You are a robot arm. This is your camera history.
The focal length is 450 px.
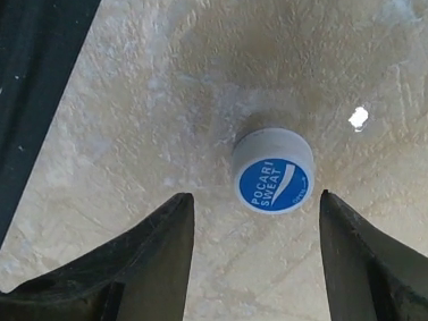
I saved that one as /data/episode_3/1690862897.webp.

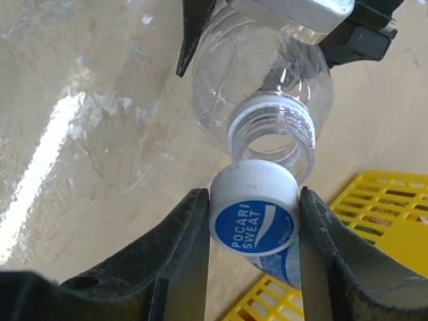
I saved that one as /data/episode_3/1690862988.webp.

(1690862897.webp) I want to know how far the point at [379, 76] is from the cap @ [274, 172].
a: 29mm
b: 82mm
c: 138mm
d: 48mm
d
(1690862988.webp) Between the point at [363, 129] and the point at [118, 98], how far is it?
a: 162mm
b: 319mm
b
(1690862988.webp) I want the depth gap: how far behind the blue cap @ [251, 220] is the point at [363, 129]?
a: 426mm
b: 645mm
a
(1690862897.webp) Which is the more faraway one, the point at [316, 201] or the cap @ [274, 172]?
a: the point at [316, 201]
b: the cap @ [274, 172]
a
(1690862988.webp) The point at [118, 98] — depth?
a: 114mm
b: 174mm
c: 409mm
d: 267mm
c
